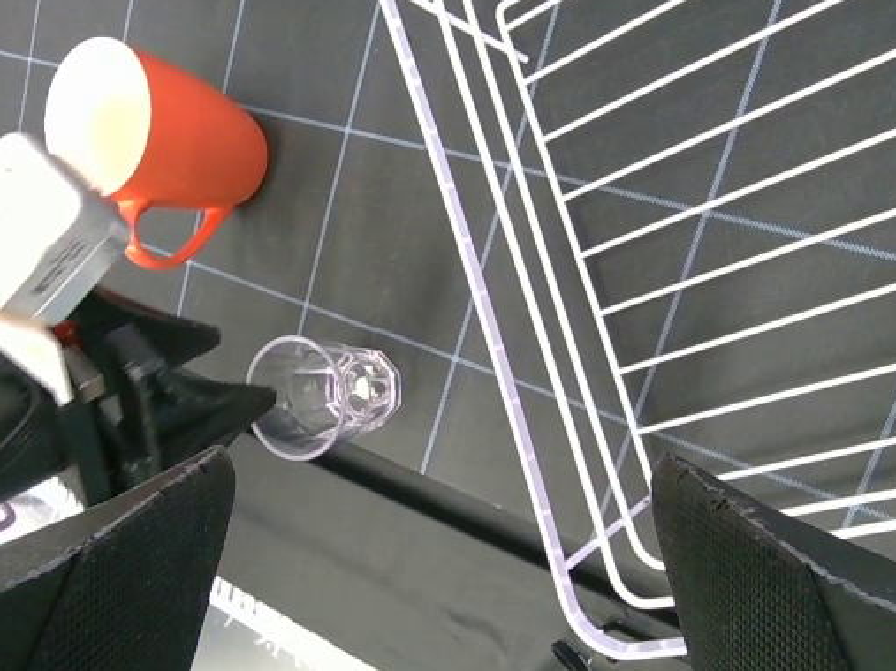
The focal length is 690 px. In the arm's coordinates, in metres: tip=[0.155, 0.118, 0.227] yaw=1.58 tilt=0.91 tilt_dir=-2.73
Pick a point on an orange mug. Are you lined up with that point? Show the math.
Orange mug: at (145, 129)
Spot straight below the gripper: (646, 390)
Error right in the picture: about -0.229 m
Error up in the picture: about 0.127 m
Picture right, in the arm's axes = (cos(yaw), sin(yaw)) = (cos(1.58), sin(1.58)) = (-0.009, 1.000)
Picture up, in the arm's axes = (-sin(yaw), cos(yaw)) = (-1.000, -0.009)
Move = error right * picture right + error up * picture up = -0.229 * (-0.009, 1.000) + 0.127 * (-1.000, -0.009) = (-0.125, -0.230) m
Target = tip + move = (0.155, 0.118) + (-0.125, -0.230) = (0.030, -0.112) m
Length of the move = sqrt((-0.125)^2 + (-0.230)^2) = 0.262 m
Lined up (within 0.02 m)? 0.262 >= 0.02, so no
